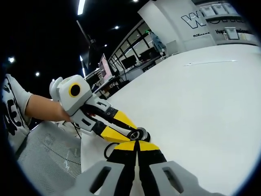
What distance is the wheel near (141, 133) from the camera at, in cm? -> roughly 13.7 centimetres
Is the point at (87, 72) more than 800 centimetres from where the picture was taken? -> no
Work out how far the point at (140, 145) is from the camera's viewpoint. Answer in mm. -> roughly 94 millimetres
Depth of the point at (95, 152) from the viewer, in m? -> roughly 0.178 metres
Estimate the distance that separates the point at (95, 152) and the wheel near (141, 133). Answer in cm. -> roughly 14.3 centimetres
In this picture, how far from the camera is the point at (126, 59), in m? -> roughly 2.003 metres
